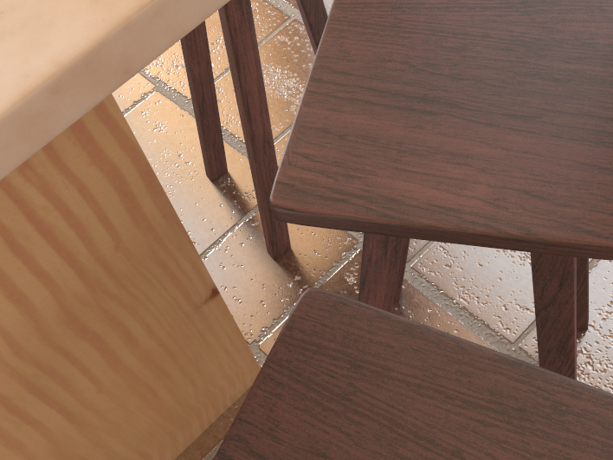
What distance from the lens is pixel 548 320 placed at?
1066mm

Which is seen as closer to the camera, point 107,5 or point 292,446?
point 107,5

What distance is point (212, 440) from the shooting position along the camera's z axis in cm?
162

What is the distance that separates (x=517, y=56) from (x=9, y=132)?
0.66 metres

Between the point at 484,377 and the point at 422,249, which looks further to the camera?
the point at 422,249

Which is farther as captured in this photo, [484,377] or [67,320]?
[67,320]

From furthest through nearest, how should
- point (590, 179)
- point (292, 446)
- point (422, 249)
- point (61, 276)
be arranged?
point (422, 249)
point (61, 276)
point (590, 179)
point (292, 446)

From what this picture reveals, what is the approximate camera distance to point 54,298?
107 cm

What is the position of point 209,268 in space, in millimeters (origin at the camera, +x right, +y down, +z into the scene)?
(-235, 95, 1856)

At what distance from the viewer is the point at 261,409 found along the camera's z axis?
2.41 feet

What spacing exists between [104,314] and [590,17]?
79 centimetres

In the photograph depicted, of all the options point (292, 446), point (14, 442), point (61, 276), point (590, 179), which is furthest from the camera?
point (14, 442)

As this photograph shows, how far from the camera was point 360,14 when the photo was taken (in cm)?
101

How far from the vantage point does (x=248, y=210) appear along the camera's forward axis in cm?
193

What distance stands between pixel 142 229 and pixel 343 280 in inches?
29.4

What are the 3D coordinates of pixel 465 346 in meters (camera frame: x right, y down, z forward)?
(0.15, 0.11, 0.74)

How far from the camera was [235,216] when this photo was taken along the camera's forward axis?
1929 millimetres

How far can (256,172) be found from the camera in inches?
63.7

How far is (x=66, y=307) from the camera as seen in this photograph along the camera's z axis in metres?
1.09

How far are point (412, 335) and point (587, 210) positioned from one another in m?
0.23

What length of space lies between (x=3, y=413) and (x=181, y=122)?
45.7 inches

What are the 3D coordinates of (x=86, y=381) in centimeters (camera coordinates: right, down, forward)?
(-36, 25, 123)

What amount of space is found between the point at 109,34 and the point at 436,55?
0.57 metres
